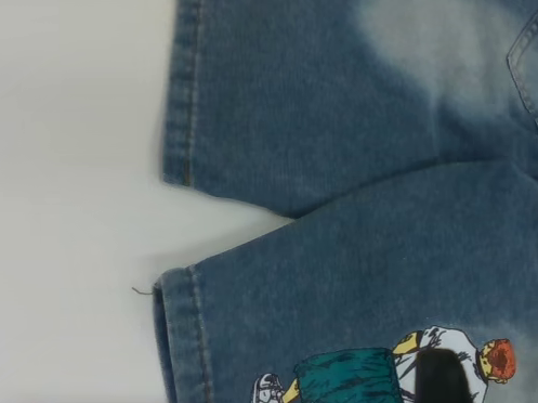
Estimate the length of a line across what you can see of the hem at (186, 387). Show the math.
Real span ≈ 2.4 cm
Opposite edges: (166, 391), (211, 384)
Apparent span = √((211 − 166)² + (391 − 384)²) = 46 px
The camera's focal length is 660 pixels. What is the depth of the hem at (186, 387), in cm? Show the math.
Distance from the camera = focal length × real span ÷ apparent span = 660 × 2.4 ÷ 46 = 34.4 cm
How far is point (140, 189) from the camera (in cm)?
38.1
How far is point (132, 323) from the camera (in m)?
0.361
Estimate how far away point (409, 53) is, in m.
0.462
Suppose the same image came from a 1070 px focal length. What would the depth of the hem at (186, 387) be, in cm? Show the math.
Distance from the camera = focal length × real span ÷ apparent span = 1070 × 2.4 ÷ 46 = 55.8 cm
